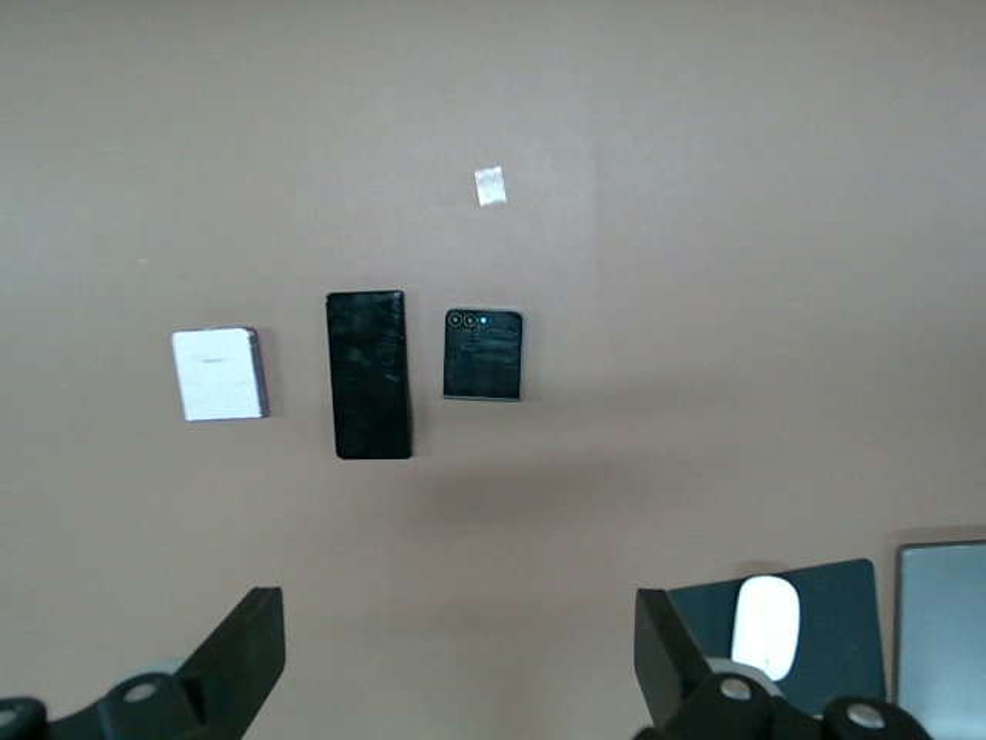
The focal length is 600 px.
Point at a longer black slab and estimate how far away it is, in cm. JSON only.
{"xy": [370, 375], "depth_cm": 55.3}
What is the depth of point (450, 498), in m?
0.579
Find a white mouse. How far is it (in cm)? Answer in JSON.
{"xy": [766, 622], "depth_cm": 57.6}
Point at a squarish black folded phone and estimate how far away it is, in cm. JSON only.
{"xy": [482, 352], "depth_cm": 55.0}
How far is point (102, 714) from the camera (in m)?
0.099
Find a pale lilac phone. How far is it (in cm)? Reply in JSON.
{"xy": [216, 375], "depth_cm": 54.9}
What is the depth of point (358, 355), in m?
0.550
